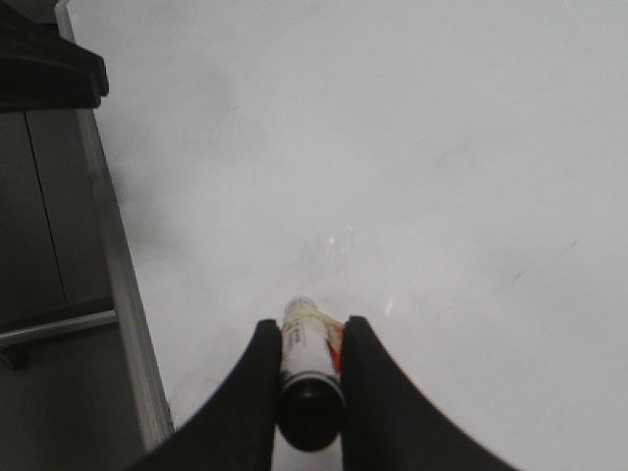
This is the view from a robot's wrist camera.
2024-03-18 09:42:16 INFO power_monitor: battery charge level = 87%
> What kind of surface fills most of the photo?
A plain, pale tabletop
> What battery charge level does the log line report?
87%
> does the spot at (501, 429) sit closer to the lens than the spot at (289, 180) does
Yes.
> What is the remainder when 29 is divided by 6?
The remainder is 5.
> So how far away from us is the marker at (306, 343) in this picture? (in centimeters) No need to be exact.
It's about 9 centimetres away.
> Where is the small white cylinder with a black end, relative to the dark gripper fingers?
Between the gripper fingers
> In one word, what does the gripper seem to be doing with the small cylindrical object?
Grasping
